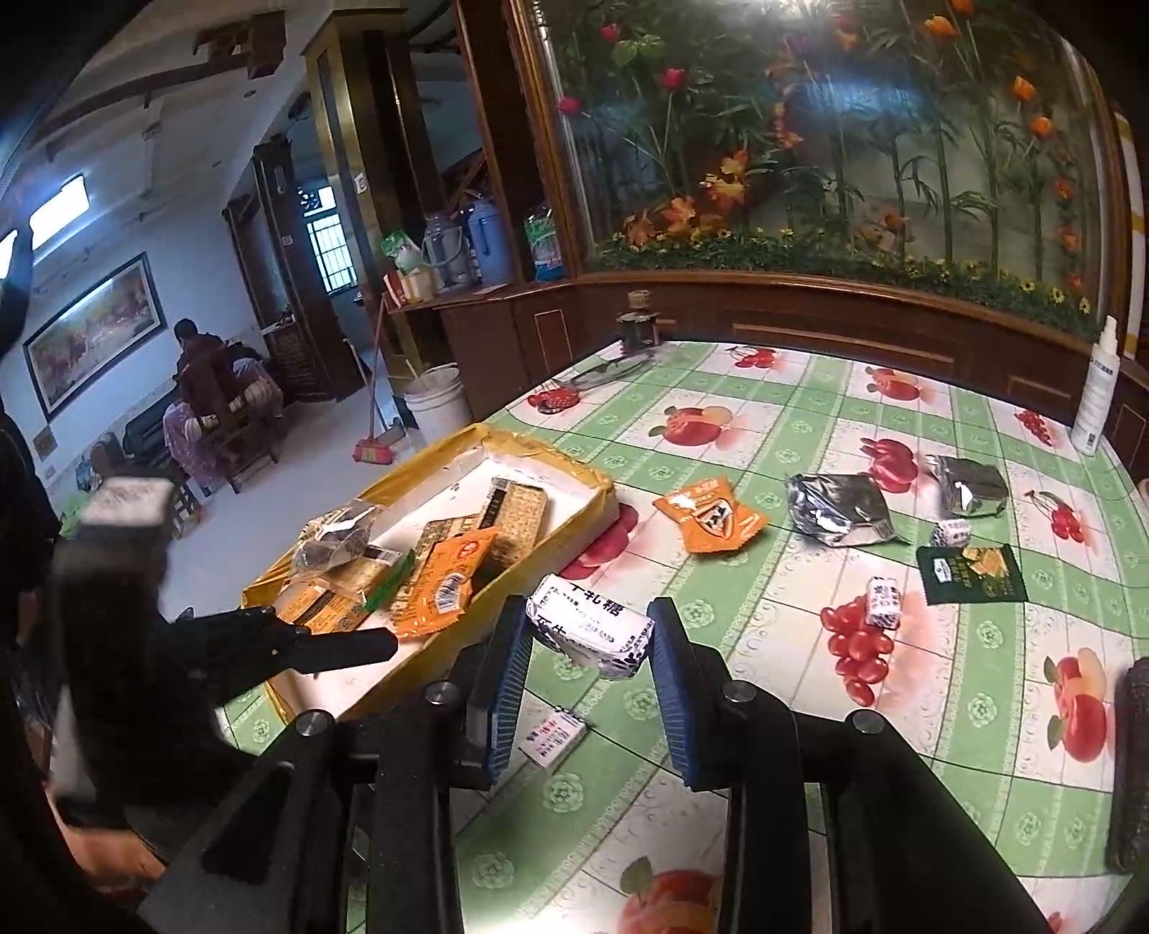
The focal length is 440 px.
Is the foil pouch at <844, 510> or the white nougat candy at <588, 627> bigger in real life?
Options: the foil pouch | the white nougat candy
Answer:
the foil pouch
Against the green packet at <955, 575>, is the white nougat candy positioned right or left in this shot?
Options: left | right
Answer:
left
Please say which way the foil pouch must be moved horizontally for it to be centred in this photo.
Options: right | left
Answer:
left
